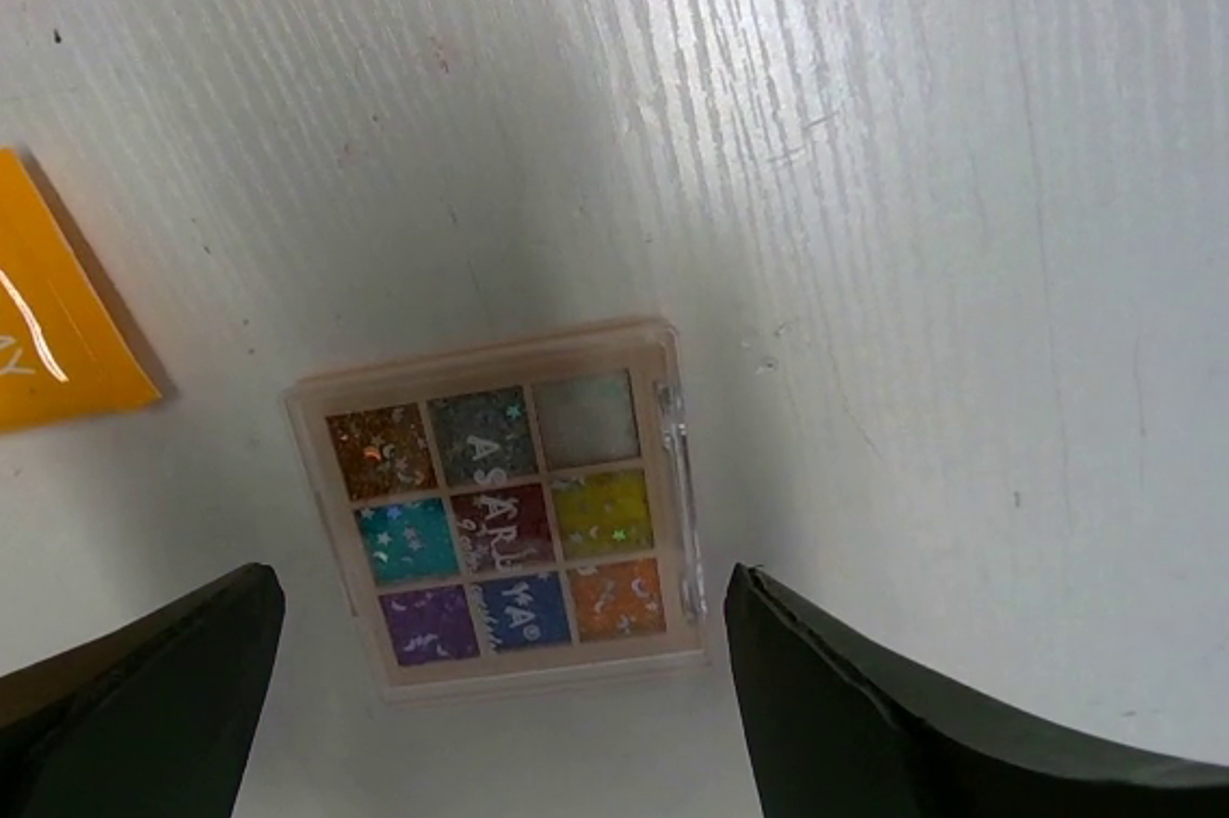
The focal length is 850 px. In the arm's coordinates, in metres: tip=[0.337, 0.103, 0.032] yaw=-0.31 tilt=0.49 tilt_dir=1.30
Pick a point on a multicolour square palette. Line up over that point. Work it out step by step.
Multicolour square palette: at (505, 483)
Spot straight below the gripper: (507, 538)
Gap right in the image ≈ 0.000 m
Gap up in the image ≈ 0.011 m
Image right, in the arm's axes = (cos(yaw), sin(yaw)) = (cos(-0.31), sin(-0.31)) = (0.952, -0.305)
Image up, in the arm's axes = (-sin(yaw), cos(yaw)) = (0.305, 0.952)
Move = gap right · image right + gap up · image up = 0.000 · (0.952, -0.305) + 0.011 · (0.305, 0.952) = (0.003, 0.010) m
Target = tip + move = (0.337, 0.103) + (0.003, 0.010) = (0.340, 0.113) m
Distance to move = √(0.003² + 0.010²) = 0.010 m
Lined up to begin with (within 0.02 m)? 0.010 < 0.02, so yes
